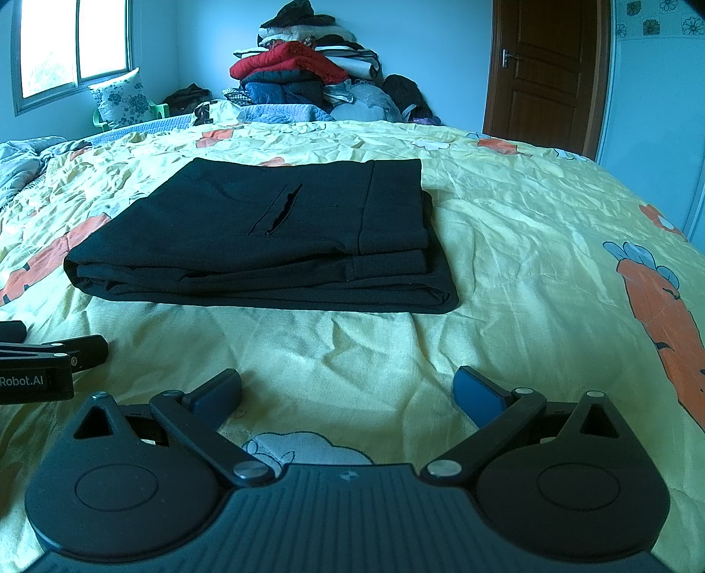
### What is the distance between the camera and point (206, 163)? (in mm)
About 332 millimeters

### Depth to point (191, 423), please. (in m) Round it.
About 0.07 meters

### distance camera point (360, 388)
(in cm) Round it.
About 15 centimeters

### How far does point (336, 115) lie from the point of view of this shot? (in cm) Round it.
About 174 centimeters

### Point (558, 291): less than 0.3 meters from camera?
Yes

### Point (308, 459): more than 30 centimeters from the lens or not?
No

